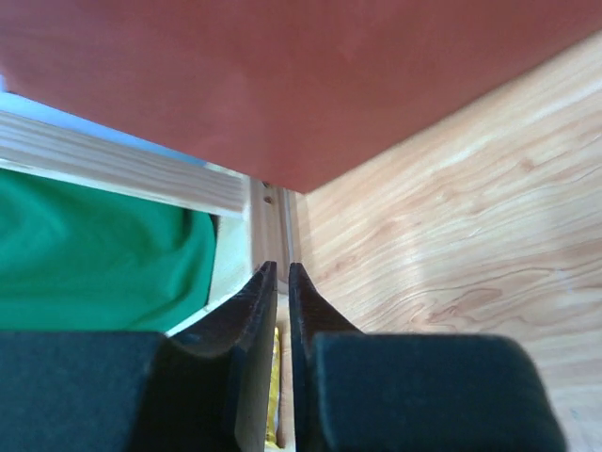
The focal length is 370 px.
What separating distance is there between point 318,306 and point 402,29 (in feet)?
0.524

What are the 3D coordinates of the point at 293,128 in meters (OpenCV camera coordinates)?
(-0.004, -0.071, 0.273)

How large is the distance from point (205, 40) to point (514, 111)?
0.192 m

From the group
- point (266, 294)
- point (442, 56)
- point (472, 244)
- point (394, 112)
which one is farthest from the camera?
point (394, 112)

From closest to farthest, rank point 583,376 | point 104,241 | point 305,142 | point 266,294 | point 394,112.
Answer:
point 266,294 → point 583,376 → point 394,112 → point 305,142 → point 104,241

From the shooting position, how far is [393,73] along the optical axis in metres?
0.218

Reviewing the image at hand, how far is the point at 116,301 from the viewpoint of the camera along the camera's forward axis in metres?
0.552

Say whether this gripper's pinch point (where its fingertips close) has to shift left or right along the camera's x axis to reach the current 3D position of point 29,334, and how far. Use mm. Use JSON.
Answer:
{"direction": "left", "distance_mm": 18}

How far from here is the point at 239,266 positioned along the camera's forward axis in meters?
0.499

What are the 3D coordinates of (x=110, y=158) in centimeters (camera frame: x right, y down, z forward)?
(-17.7, -6.1, 34.3)

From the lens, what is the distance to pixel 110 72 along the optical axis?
0.210m

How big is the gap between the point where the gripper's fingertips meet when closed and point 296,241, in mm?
255

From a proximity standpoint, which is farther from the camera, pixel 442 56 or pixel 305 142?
pixel 305 142

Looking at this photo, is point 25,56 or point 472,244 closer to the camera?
point 25,56

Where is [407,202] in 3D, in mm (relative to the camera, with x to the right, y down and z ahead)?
(86, -16, 287)

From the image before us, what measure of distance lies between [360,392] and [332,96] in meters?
0.228

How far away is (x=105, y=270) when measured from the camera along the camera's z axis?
1.823 feet

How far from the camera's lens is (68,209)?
1.634 ft

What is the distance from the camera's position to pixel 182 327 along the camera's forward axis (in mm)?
487

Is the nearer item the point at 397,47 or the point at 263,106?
the point at 397,47

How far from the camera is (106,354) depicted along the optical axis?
3.2 centimetres

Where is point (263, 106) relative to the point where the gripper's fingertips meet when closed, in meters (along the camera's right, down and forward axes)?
(-0.017, -0.098, 0.097)

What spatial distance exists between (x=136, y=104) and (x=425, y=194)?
214 millimetres

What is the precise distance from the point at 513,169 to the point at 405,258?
9.5 centimetres

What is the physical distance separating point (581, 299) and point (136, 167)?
14.13 inches

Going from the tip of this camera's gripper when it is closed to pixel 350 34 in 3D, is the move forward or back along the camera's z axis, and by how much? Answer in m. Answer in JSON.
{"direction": "forward", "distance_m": 0.040}

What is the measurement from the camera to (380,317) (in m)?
0.286
